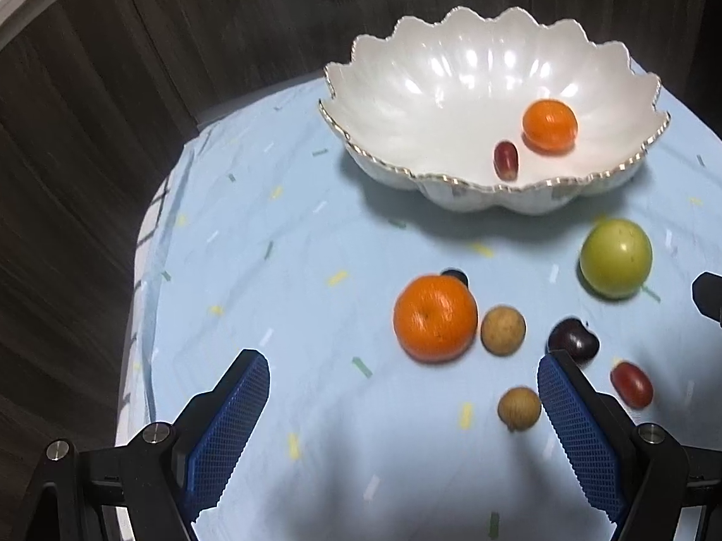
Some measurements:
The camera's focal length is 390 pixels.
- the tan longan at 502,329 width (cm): 2.6
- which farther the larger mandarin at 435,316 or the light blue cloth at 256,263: light blue cloth
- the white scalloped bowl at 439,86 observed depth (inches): 14.6
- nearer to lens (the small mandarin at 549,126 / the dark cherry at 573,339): dark cherry
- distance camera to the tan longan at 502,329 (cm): 20.5
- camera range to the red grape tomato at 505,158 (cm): 28.1
